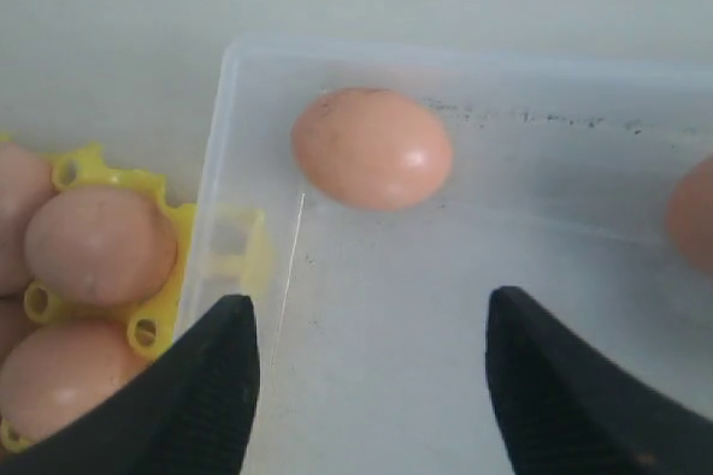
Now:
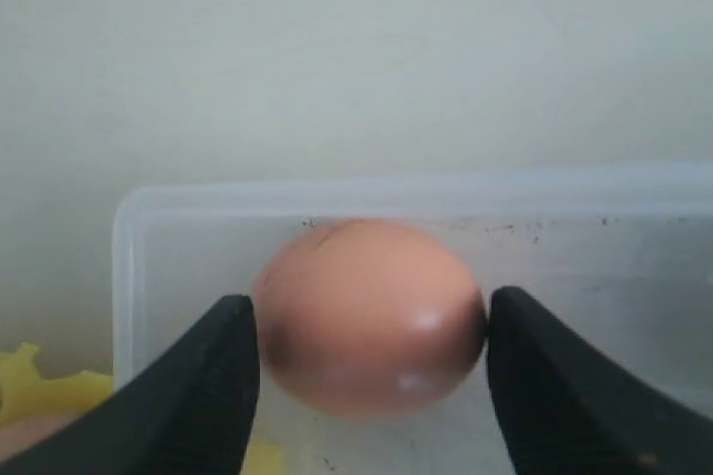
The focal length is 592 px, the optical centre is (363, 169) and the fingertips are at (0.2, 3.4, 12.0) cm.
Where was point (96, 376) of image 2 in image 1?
[144, 174]
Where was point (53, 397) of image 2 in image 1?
[111, 179]
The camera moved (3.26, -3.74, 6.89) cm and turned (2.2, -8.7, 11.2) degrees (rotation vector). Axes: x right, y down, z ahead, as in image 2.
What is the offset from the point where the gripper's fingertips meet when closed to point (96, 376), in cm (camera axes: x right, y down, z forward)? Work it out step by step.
Match in image 1: (144, 174)
Lens distortion: small
Without the rotation = (144, 174) rotated by (-2.2, 8.7, -11.2) degrees = (248, 228)
Disparity in x = 248 - 96 = 152 px
Pixels from centre = 248 - 363 = -115 px
Depth = (focal length * move right - pixels from centre * move ahead) / disparity = (592 * 3.26 - (-115) * 6.89) / 152 = (1929.92 - (-792.35)) / 152 = 2722.27 / 152 = 17.9 cm
Right of the camera = (x - centre x) * depth / focal length = (96 - 363) * 17.9 / 592 = -8.1 cm
Down from the camera = (y - centre y) * depth / focal length = (376 - 169) * 17.9 / 592 = 6.3 cm
Offset = (right, down, depth) - fingertips = (-8.1, 6.3, 17.9) - (0.2, 3.4, 12.0) = (-8.3, 2.9, 5.9) cm
If I closed now, would that point be between the fingertips? no
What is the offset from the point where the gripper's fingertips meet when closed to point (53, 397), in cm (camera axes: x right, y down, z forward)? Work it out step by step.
Match in image 1: (111, 179)
Lens distortion: small
Without the rotation = (111, 179) rotated by (-2.2, 8.7, -11.2) degrees = (219, 239)
Disparity in x = 219 - 53 = 166 px
Pixels from centre = 219 - 363 = -144 px
Depth = (focal length * move right - pixels from centre * move ahead) / disparity = (592 * 3.26 - (-144) * 6.89) / 166 = (1929.92 - (-992.16)) / 166 = 2922.08 / 166 = 17.6 cm
Right of the camera = (x - centre x) * depth / focal length = (53 - 363) * 17.6 / 592 = -9.2 cm
Down from the camera = (y - centre y) * depth / focal length = (397 - 169) * 17.6 / 592 = 6.8 cm
Offset = (right, down, depth) - fingertips = (-9.2, 6.8, 17.6) - (0.2, 3.4, 12.0) = (-9.4, 3.4, 5.6) cm
If I closed now, would that point be between the fingertips? no
